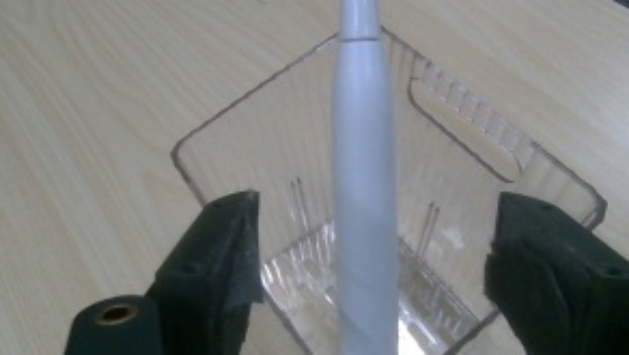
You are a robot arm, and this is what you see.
Can you tell how far pixel (403, 252) is from the camera? Give it in millimetres. Just the number.

248

Less than 400 mm between the lens and pixel (283, 276)? (Y/N)

Y

Distance from pixel (283, 276) to pixel (313, 302)? Give it in millimetres. Just the number.

21

Distance of pixel (259, 160) from the lens? Give it in millimetres. Just the number.

193

Find which of pixel (380, 121) and pixel (315, 18) lies farther from the camera.

pixel (315, 18)

Has pixel (313, 302) got more than 500 mm of space between it and the camera? (Y/N)

N

Compute the depth of pixel (541, 13) in camera coordinates. Give it in millimetres. Just the number.

356

If you stretched a string from pixel (259, 160) straight to pixel (380, 121), how long would it be? Give it in millimetres. Just the number.

55

